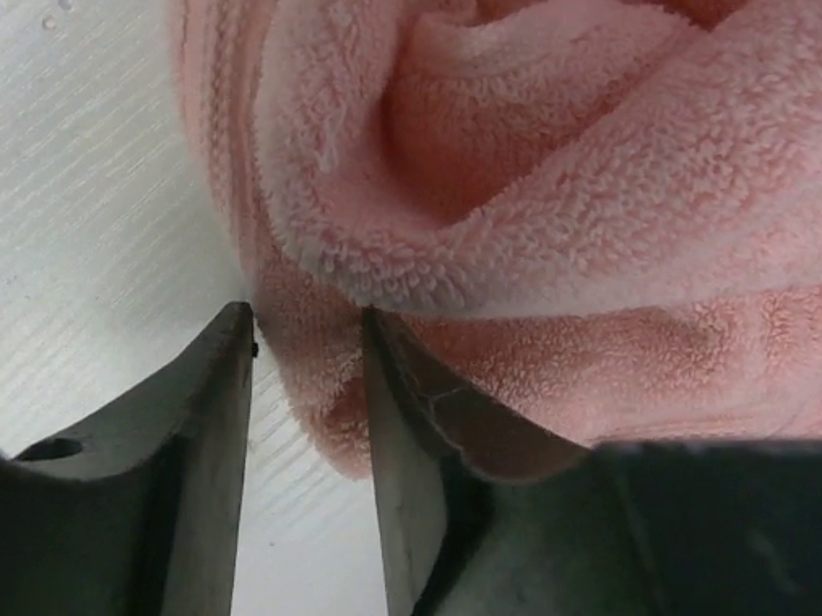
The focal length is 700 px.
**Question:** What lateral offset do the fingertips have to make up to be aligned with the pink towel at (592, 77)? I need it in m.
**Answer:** Right 0.043 m.

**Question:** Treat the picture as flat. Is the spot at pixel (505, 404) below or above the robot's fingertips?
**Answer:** Below.

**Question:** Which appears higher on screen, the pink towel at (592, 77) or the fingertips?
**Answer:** The pink towel at (592, 77).

